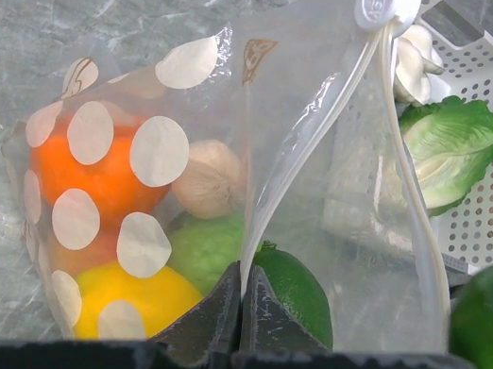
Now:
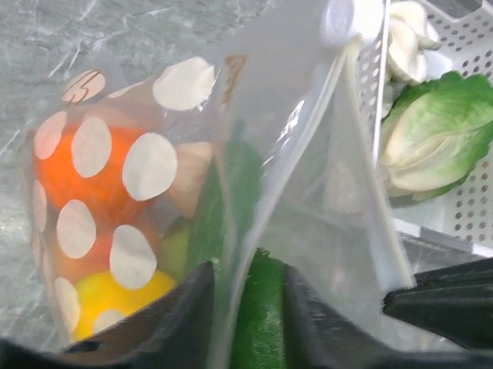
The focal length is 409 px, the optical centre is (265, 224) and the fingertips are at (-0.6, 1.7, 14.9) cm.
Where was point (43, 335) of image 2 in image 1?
[38, 331]
